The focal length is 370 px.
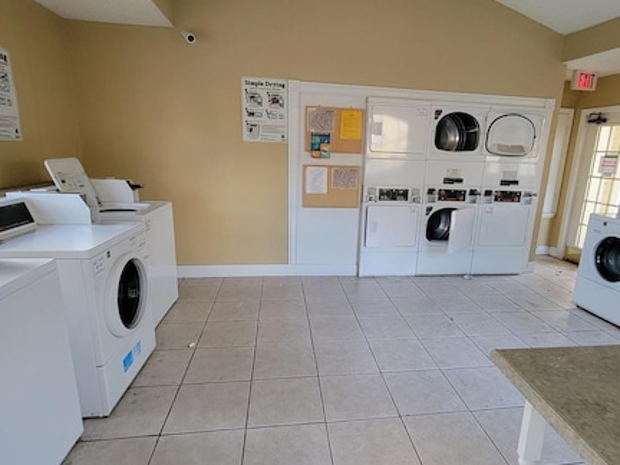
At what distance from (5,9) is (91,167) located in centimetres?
139

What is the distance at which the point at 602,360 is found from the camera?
0.89 metres

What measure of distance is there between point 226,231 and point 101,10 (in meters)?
2.14

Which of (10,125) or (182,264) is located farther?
(182,264)

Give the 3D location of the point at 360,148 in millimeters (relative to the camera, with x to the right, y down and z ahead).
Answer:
(557, -880, 3856)

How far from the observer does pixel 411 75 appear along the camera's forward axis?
12.4 feet

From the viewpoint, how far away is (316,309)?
3.34m

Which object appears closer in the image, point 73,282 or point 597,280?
point 73,282

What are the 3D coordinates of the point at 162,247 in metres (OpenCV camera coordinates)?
(-1.17, 0.13, 3.12)

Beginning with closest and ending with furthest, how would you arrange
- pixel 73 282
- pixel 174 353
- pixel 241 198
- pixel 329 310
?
1. pixel 73 282
2. pixel 174 353
3. pixel 329 310
4. pixel 241 198

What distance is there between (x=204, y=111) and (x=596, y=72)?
14.6 feet

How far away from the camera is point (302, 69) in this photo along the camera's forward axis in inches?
146

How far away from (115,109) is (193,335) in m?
2.33

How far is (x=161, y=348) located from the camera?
272cm

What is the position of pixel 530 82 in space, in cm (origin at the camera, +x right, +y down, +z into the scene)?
(243, -164, 383)

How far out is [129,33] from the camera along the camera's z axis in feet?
11.9

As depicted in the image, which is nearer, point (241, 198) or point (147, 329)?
point (147, 329)

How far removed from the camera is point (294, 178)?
394cm

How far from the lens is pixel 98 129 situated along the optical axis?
3782mm

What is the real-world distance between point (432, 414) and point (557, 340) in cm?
148

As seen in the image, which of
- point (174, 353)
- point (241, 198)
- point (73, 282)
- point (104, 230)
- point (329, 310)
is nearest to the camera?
point (73, 282)

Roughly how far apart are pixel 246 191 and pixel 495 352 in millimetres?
3302

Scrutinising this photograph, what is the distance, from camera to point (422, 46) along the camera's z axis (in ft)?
12.2
